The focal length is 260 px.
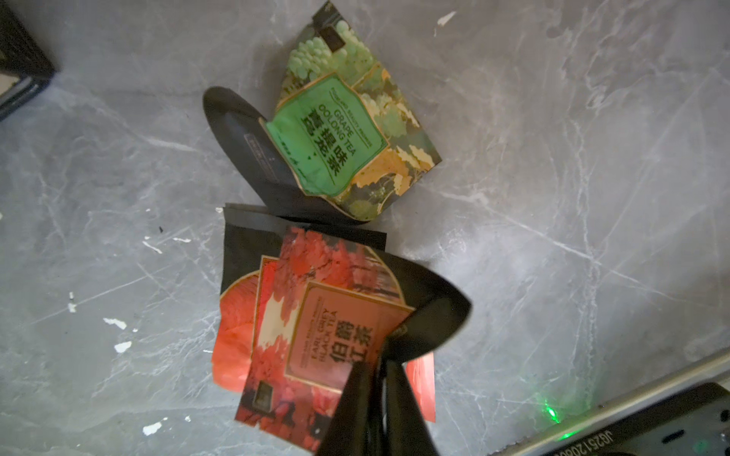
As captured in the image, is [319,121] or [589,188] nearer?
[319,121]

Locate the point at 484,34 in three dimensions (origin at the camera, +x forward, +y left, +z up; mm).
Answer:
(111, -48, 79)

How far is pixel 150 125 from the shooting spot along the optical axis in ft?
0.36

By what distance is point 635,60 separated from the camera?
11.8cm

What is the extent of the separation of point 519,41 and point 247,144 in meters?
0.12

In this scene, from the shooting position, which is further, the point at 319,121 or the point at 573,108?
the point at 573,108

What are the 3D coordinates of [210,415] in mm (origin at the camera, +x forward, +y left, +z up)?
(152, 96, -103)

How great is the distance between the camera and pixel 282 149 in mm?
93

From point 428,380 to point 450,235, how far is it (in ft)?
0.25

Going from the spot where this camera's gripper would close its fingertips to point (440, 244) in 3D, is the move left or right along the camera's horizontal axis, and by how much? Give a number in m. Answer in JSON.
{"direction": "right", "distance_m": 0.035}

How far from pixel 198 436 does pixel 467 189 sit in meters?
0.21

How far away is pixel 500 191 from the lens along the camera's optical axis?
0.425 feet

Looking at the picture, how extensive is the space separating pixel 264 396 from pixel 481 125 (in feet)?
0.47

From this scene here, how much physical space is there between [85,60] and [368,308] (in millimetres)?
145

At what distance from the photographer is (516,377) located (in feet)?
0.52

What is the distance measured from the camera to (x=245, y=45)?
0.10m

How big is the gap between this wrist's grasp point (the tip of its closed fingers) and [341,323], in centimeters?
2.2

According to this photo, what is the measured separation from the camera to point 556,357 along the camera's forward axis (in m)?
0.16

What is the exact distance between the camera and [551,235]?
0.14 meters

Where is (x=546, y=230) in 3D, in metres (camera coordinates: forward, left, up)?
(0.136, -0.092, -0.001)

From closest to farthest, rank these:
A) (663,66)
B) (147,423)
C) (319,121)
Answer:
1. (319,121)
2. (663,66)
3. (147,423)

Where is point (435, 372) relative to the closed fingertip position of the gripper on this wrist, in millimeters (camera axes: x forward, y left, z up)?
(60, -37, -30)

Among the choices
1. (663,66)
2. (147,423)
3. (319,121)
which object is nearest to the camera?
(319,121)

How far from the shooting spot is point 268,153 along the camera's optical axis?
9.4 cm

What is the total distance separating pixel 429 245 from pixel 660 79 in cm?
13.1

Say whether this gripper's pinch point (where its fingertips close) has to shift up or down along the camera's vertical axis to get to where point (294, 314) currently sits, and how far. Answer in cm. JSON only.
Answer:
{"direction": "up", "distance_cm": 2.0}

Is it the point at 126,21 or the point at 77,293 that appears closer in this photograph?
the point at 126,21
